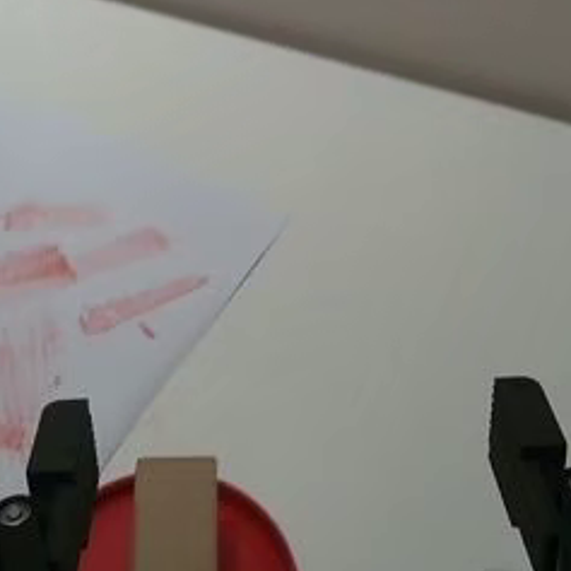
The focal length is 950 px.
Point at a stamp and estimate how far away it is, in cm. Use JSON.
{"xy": [177, 543], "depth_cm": 22.6}
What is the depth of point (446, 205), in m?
0.332
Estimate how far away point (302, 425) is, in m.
0.276
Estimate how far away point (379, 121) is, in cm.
36.2
